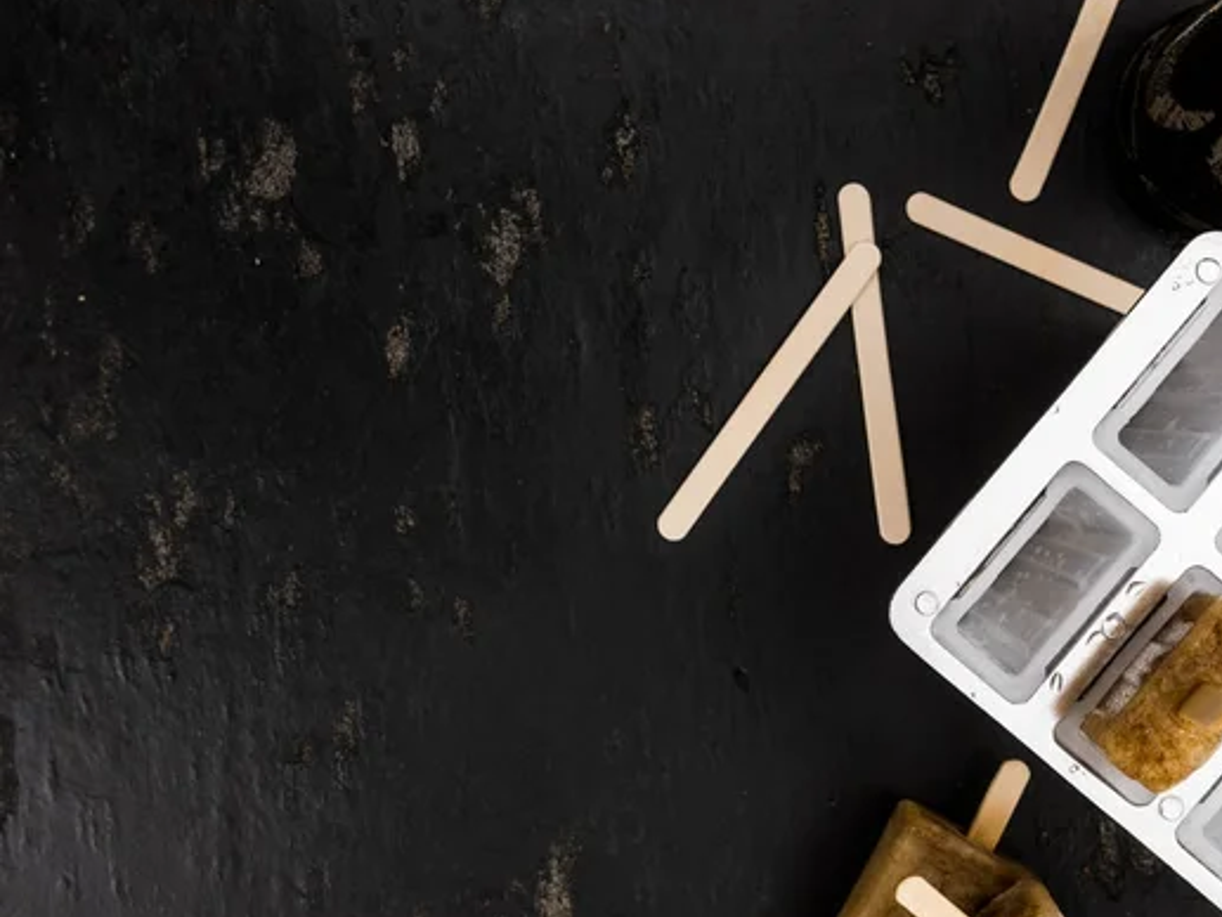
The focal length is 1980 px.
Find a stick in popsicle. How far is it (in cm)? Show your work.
Location: (875, 379)
Edge pixels: (852, 185), (894, 540)
Size in the image = √((894 − 852)² + (540 − 185)²) = 357 px
Actual size ≈ 11.4 cm
Depth = focal length × actual size ÷ size in the image = 1980 × 11.4 ÷ 357 = 63.2 cm
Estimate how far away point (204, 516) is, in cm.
62.5
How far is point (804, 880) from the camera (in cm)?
63.6
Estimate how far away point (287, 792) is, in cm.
62.8
